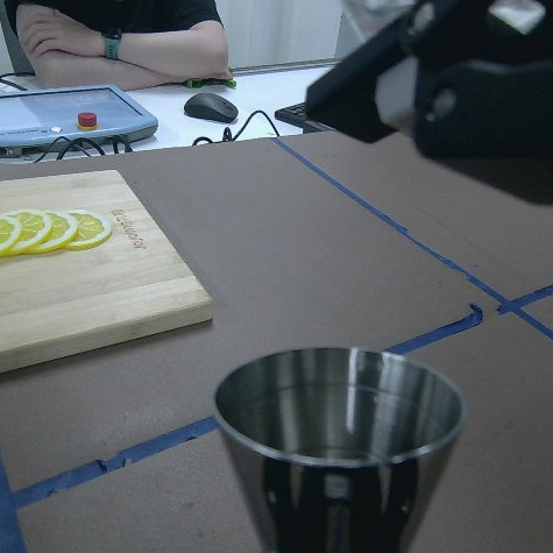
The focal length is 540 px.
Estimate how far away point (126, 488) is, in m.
0.279
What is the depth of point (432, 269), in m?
0.497
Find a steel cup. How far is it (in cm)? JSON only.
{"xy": [341, 435], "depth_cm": 14.3}
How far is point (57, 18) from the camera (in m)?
1.080
